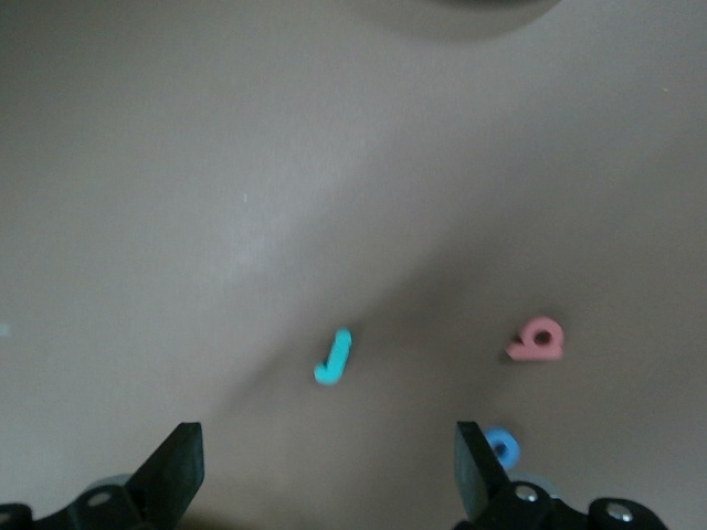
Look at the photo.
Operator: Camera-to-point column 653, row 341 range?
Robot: about 26.8 centimetres
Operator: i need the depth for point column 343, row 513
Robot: about 27.3 centimetres
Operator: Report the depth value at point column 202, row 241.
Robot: about 25.4 centimetres
